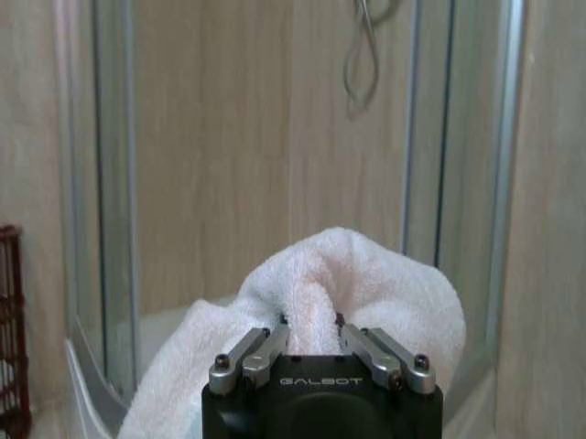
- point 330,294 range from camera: 0.21 meters.
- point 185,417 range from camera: 0.16 meters.
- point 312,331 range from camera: 0.18 meters.
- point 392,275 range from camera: 0.23 meters.
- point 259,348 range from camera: 0.15 meters.
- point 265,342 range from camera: 0.15 meters.
